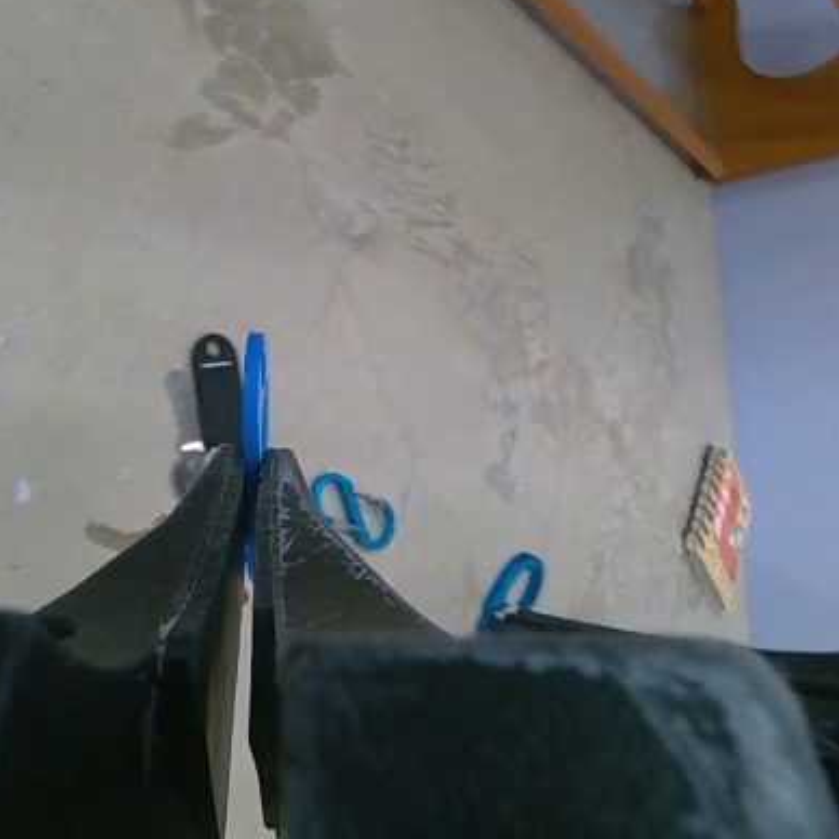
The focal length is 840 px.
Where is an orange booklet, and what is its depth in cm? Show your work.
Pixel: (714, 535)
Opposite edges: (709, 585), (726, 449)
Size in pixels = sqrt((726 - 709)^2 + (585 - 449)^2) = 137 px
Real size: about 10.8 cm
Depth = focal length * real size / size in pixels = 840 * 10.8 / 137 = 66.2 cm
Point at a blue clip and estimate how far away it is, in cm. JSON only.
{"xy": [329, 481], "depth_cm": 35.2}
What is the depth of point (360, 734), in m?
0.030
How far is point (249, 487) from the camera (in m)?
0.125
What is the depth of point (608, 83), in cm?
61.5
